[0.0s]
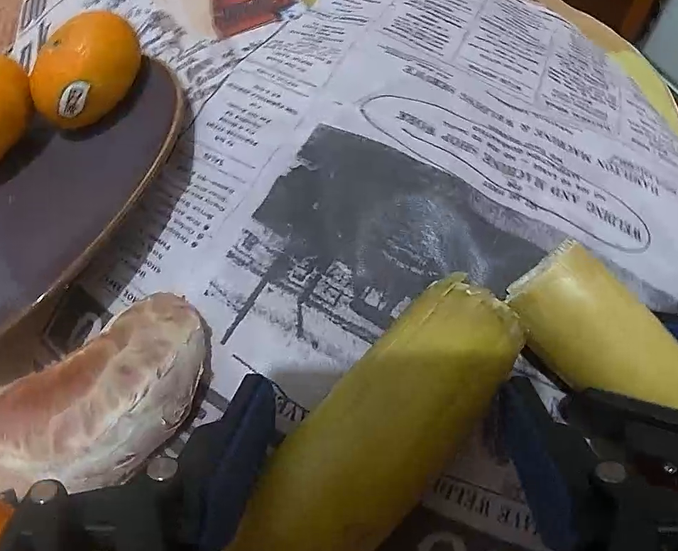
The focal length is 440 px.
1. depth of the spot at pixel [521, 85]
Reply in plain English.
The distance from the camera to the spot at pixel [521, 85] is 187 mm.
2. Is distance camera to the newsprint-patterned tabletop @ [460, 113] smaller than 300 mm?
yes
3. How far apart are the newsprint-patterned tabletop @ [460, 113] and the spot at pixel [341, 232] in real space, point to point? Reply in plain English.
The straight-line distance between the newsprint-patterned tabletop @ [460, 113] and the spot at pixel [341, 232] is 79 mm.
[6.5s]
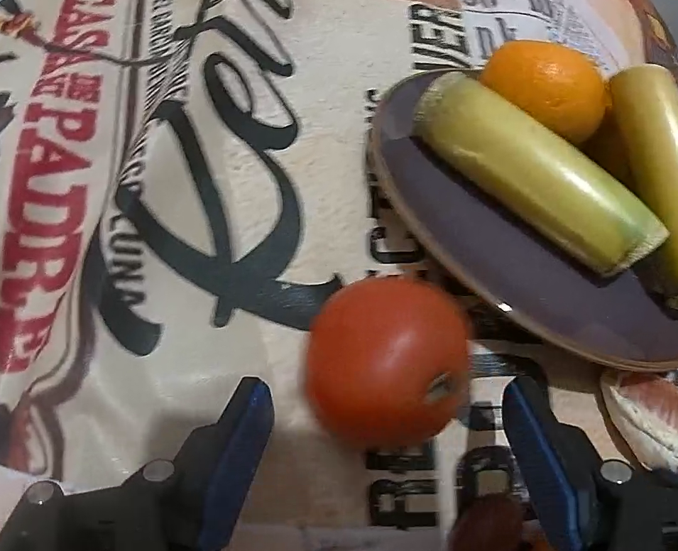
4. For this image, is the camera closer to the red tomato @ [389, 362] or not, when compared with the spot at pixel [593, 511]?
no
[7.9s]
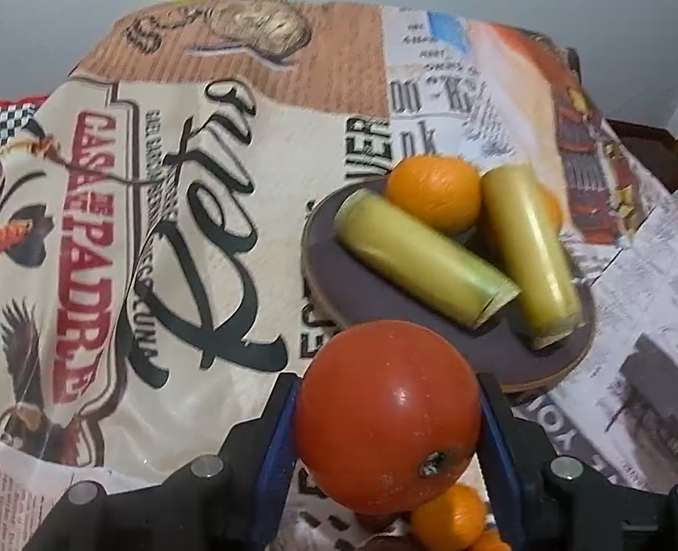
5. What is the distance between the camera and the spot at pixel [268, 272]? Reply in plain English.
From the lens, the spot at pixel [268, 272] is about 264 mm away.
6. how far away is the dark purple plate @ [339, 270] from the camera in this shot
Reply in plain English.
From where the picture was taken, the dark purple plate @ [339, 270] is about 253 mm away.
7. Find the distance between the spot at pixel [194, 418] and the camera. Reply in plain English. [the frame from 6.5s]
In camera coordinates, the spot at pixel [194, 418] has a depth of 124 mm.
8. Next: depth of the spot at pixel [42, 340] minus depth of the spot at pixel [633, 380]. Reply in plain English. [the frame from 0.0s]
The spot at pixel [42, 340] is farther from the camera than the spot at pixel [633, 380] by 34 mm.
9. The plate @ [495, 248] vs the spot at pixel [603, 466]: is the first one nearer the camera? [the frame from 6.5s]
no
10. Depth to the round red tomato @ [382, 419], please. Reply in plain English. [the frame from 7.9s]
The round red tomato @ [382, 419] sits 90 mm from the camera.
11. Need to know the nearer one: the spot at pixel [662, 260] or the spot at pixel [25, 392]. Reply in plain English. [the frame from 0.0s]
Of the two, the spot at pixel [662, 260] and the spot at pixel [25, 392], the one nearest the camera is the spot at pixel [25, 392].
